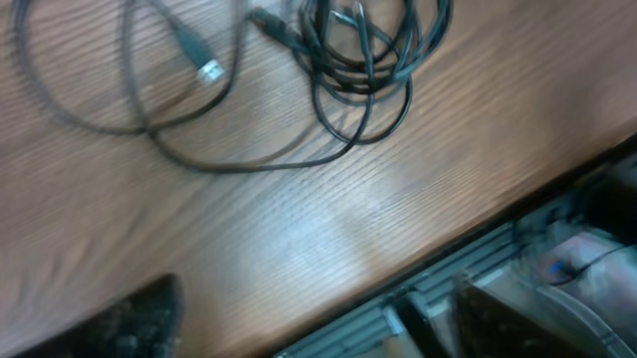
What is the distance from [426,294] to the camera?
0.366 m

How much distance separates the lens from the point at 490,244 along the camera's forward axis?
0.365 meters

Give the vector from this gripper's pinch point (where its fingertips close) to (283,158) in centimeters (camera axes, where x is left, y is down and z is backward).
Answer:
(3.1, -5.2, -19.2)

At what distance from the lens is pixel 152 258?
0.951 ft

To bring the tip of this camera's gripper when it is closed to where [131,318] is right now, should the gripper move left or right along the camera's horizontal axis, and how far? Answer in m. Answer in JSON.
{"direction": "left", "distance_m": 0.041}

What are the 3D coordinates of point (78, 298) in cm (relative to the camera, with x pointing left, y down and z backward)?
(21.6, 10.7, -28.6)

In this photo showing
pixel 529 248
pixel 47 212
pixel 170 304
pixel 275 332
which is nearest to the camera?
pixel 170 304

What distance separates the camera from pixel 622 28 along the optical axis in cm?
32.6

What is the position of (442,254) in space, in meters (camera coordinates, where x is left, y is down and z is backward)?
(-0.139, 0.084, -0.365)

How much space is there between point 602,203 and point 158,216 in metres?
0.427

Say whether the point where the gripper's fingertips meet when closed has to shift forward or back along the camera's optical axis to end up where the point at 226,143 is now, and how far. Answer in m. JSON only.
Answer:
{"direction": "forward", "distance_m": 0.175}

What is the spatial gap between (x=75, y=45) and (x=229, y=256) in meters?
0.205

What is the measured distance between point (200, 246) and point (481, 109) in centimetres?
30.1

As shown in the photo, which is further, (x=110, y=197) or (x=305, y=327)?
(x=305, y=327)

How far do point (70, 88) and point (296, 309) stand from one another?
0.938 feet

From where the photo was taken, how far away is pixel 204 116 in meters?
0.258

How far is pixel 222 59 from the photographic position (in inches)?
9.71

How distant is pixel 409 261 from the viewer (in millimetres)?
367

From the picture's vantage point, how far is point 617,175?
0.355 m

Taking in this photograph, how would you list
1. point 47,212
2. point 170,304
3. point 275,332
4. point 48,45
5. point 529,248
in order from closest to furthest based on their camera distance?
point 170,304
point 48,45
point 47,212
point 275,332
point 529,248

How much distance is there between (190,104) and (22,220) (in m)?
0.161

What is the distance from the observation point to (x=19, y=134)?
231 mm

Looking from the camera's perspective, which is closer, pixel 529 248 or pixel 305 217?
pixel 305 217

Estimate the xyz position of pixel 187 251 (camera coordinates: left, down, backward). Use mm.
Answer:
(121, 66, -296)

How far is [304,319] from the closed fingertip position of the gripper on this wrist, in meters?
0.292

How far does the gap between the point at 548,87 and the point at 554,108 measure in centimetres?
2.7
